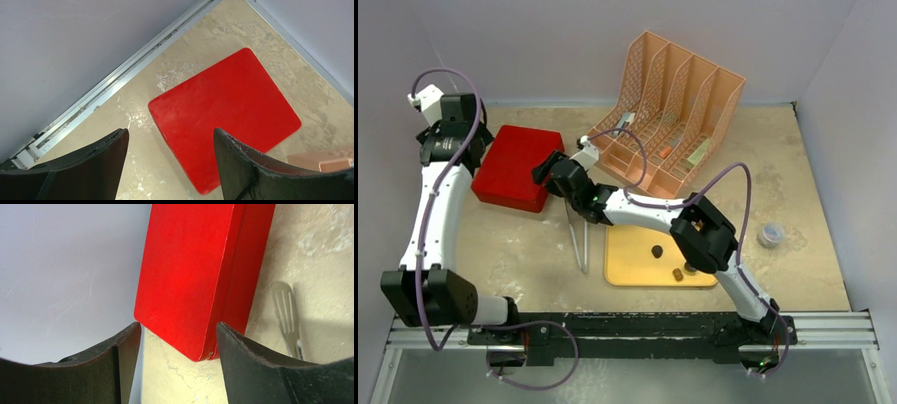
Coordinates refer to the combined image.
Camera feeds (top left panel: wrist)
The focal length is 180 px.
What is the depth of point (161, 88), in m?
0.415
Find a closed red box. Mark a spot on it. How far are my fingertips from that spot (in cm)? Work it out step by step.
Where the fingertips would meet: at (170, 131), depth ≈ 14.8 cm
Closed red box: at (225, 121), depth ≈ 34.9 cm
Ahead = object depth - fingertip depth = 34.9 - 14.8 = 20.1 cm
Right of the fingertips ≈ 9.7 cm
Down from the fingertips ≈ 1.3 cm
Straight-line distance = sqrt(ahead^2 + right^2 + down^2) = sqrt(20.1^2 + 9.7^2 + 1.3^2) = 22.4 cm
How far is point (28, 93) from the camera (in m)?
0.301
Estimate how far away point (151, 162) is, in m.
0.390
